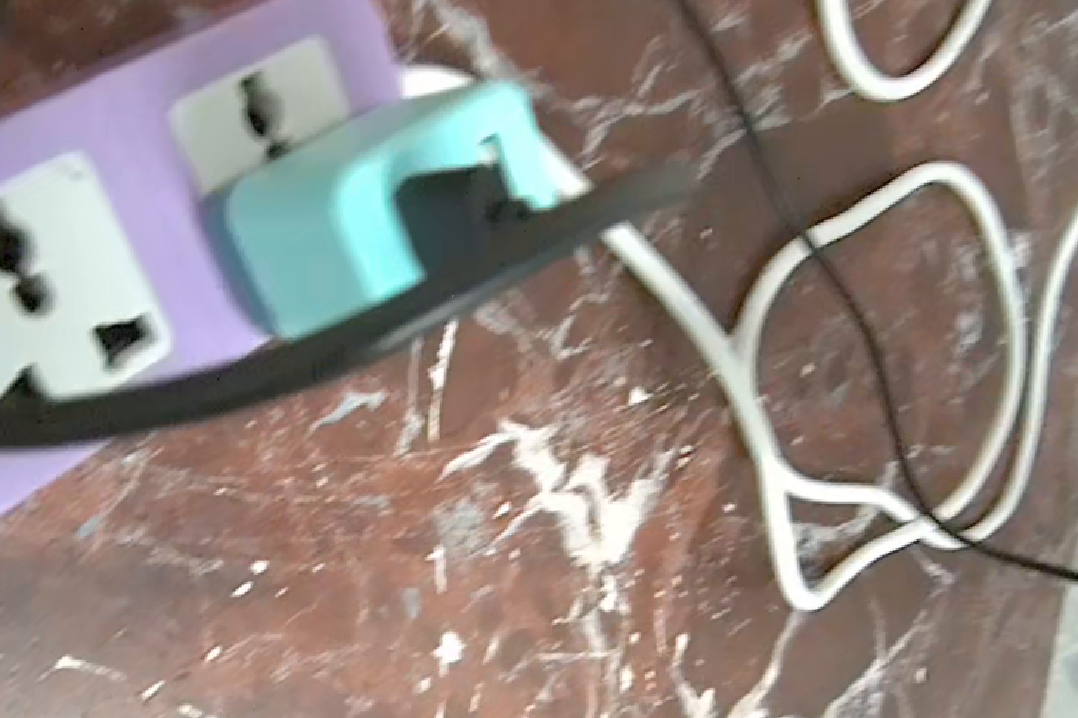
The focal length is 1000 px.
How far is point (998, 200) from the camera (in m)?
0.46
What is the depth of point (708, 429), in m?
0.33
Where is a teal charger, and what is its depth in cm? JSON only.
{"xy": [325, 225], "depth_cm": 14.1}
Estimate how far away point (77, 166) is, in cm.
15.6
